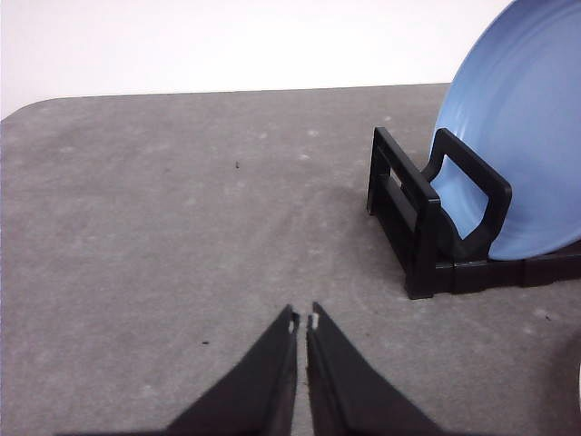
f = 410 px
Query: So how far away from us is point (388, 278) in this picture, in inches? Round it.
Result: 12 inches
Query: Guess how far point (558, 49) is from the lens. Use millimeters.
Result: 294 millimeters
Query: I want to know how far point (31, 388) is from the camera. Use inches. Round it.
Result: 9 inches
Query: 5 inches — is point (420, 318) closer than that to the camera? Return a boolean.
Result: false
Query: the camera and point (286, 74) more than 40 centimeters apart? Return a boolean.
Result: true
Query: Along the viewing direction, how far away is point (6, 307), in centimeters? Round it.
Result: 29 centimeters
